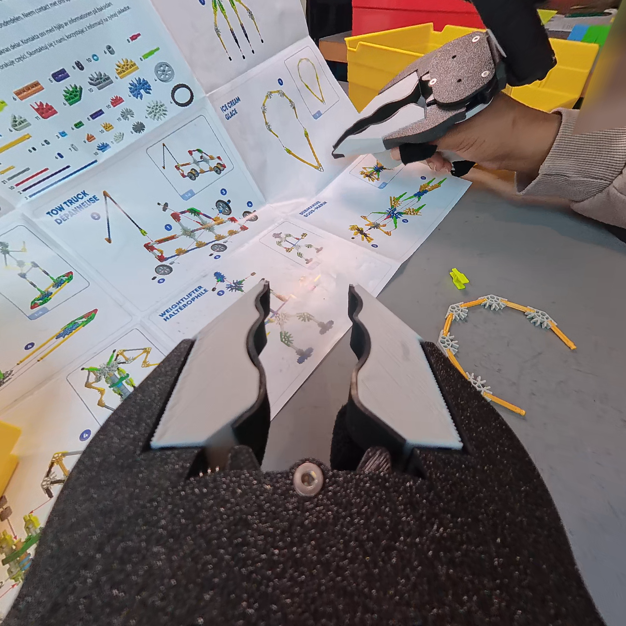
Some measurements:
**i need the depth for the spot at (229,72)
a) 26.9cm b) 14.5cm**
a

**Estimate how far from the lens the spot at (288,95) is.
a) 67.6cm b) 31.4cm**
b

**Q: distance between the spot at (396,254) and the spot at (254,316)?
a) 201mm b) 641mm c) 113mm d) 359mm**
a

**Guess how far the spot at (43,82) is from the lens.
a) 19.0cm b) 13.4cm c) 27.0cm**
a

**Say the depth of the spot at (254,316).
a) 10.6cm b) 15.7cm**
a

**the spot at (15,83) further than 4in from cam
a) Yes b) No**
a

